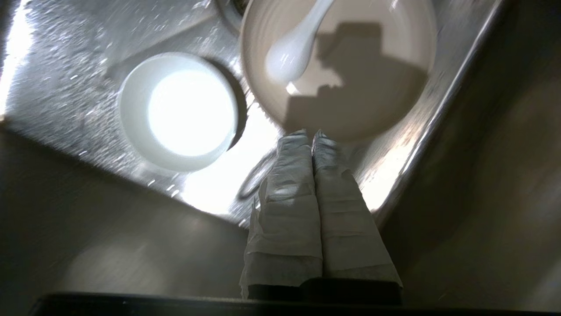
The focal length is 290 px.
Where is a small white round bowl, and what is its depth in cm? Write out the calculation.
Position in the image: (176, 101)
Edges: (139, 64), (218, 157)
Apparent span = √((218 − 139)² + (157 − 64)²) = 122 px
Physical span ≈ 12.8 cm
Distance from the camera = focal length × physical span / apparent span = 290 × 12.8 / 122 = 30.4 cm
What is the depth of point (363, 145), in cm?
33.5
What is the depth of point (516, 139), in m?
0.23
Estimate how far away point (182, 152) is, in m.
0.33
